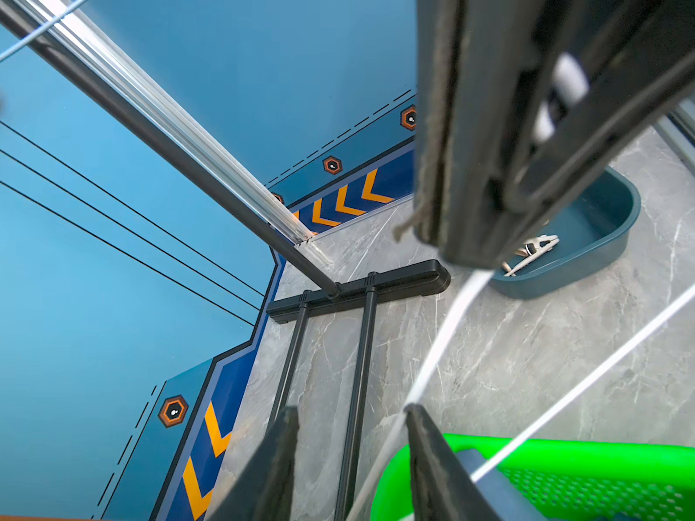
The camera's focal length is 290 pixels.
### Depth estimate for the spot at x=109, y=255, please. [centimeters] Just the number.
49.2

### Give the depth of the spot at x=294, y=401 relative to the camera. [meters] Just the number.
0.498

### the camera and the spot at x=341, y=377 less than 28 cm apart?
No

